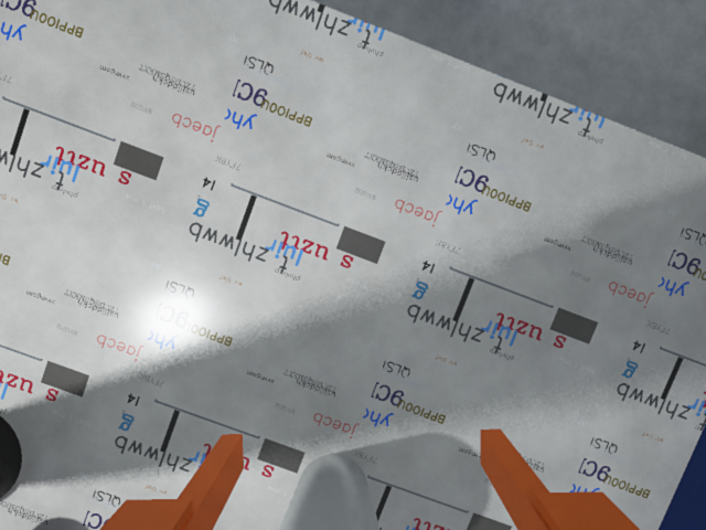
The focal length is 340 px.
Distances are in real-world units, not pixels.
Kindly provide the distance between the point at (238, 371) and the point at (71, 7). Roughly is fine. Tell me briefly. About 32 centimeters.
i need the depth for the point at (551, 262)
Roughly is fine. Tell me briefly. Approximately 28 centimeters.
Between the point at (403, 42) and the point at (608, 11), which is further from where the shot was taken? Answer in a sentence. The point at (608, 11) is the more distant one.
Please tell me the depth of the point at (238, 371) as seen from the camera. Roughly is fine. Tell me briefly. Maybe 29 centimeters.
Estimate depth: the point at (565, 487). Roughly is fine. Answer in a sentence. It's roughly 30 centimeters from the lens.
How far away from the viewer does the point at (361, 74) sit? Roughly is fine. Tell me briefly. Around 27 centimeters.
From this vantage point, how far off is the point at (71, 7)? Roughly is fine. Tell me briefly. About 27 centimeters from the camera.
